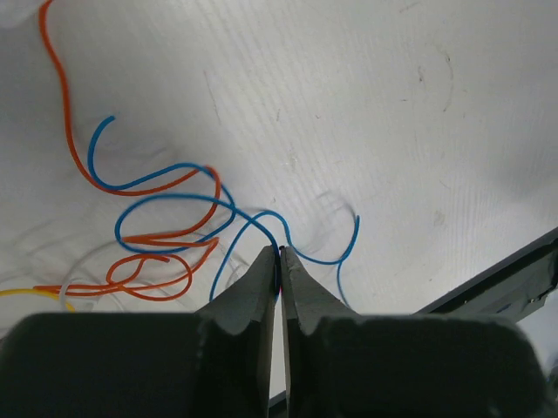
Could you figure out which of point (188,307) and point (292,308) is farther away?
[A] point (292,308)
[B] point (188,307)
B
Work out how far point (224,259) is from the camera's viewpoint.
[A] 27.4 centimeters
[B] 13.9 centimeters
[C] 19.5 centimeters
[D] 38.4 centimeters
C
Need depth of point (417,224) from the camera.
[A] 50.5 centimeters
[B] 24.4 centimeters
B
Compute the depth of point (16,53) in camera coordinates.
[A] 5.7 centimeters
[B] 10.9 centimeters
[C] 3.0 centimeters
B
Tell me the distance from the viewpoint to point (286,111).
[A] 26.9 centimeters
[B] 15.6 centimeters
B
